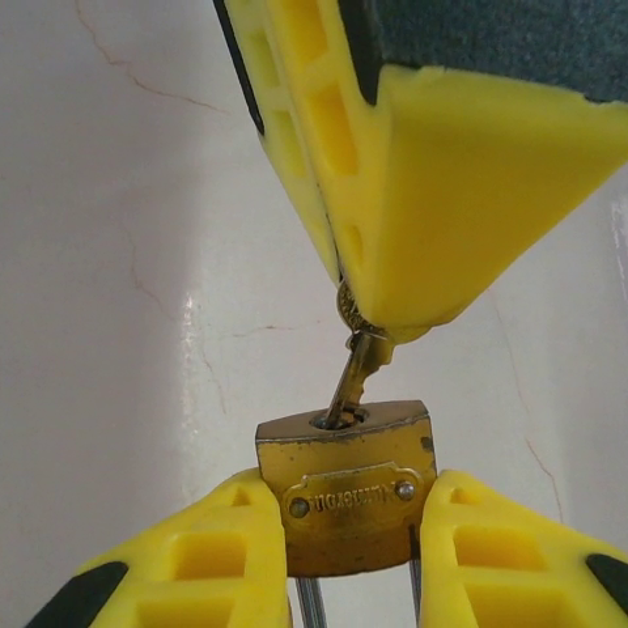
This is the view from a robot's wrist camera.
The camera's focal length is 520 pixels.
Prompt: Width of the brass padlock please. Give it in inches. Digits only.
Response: 1.0

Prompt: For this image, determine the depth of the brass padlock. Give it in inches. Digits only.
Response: 3.2

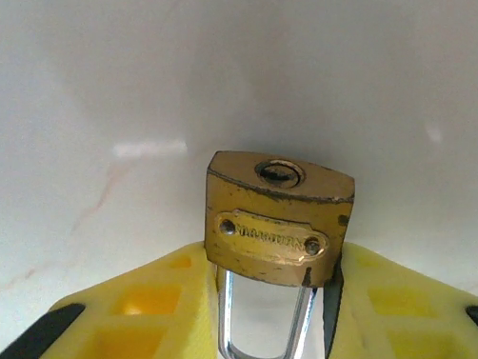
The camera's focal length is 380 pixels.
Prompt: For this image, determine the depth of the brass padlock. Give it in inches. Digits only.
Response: 3.0

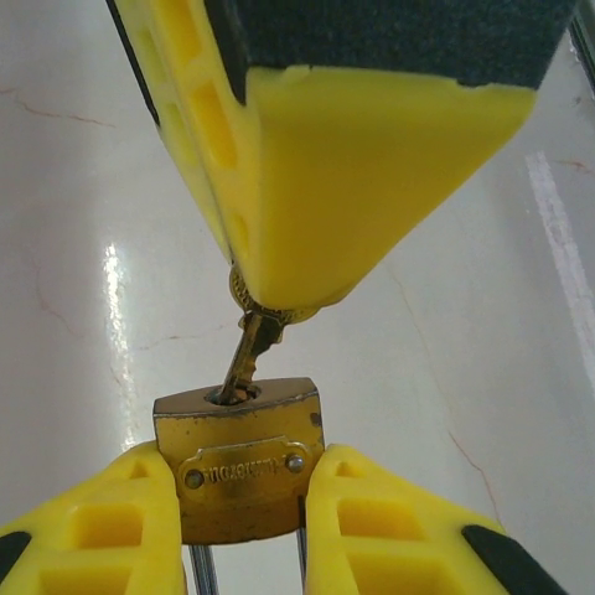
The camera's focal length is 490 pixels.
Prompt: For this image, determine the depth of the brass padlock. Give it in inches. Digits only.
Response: 3.2

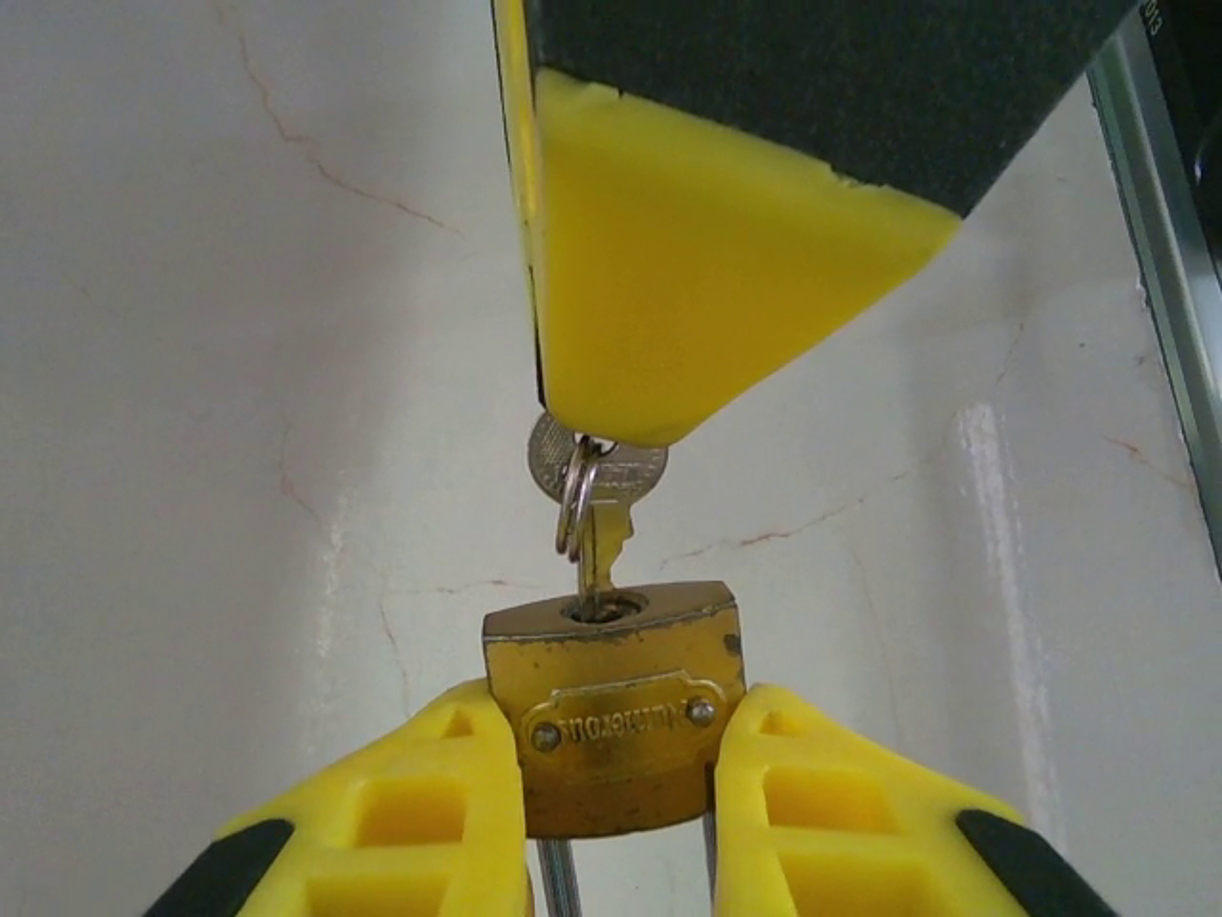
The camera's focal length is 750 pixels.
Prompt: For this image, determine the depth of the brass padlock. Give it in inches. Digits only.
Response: 3.2

